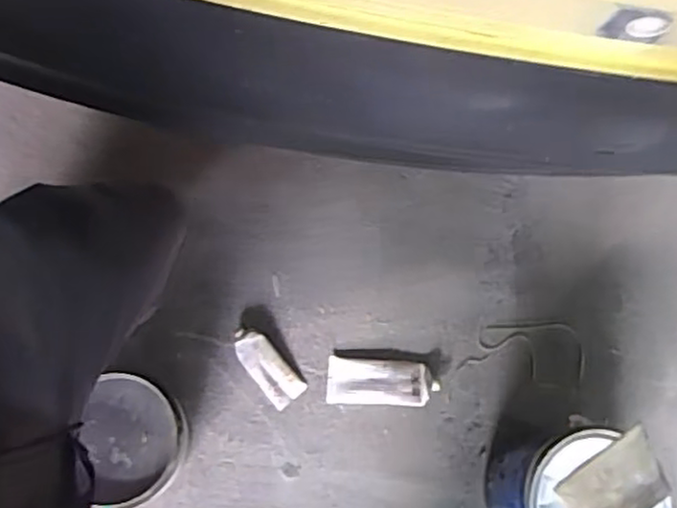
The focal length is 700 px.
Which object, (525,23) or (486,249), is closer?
(525,23)

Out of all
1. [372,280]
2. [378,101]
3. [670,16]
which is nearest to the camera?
[670,16]

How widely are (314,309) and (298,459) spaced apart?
0.187 metres

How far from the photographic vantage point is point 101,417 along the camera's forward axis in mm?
761

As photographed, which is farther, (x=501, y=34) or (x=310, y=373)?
(x=310, y=373)

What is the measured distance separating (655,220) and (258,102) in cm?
70.8

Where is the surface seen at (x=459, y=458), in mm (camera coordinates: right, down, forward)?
(149, 254, 879)

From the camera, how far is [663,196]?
3.252ft

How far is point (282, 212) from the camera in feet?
3.028

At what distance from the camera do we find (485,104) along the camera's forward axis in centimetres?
43.7

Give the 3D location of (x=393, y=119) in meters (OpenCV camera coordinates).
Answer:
(0.036, -0.090, 0.471)

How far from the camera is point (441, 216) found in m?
0.955

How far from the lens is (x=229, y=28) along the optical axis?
37.4cm

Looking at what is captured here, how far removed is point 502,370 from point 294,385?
270mm

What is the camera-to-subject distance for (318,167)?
937 mm

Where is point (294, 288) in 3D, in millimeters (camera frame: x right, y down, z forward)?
(-57, 45, 904)

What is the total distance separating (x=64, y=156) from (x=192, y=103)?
49.9 cm

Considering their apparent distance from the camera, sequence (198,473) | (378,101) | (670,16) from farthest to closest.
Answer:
(198,473) > (378,101) > (670,16)

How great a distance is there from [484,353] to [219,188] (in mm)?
404

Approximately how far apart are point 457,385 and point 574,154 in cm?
47.6

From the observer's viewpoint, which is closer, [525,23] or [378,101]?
[525,23]

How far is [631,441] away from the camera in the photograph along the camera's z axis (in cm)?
74.4

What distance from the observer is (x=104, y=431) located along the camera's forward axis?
0.756 m
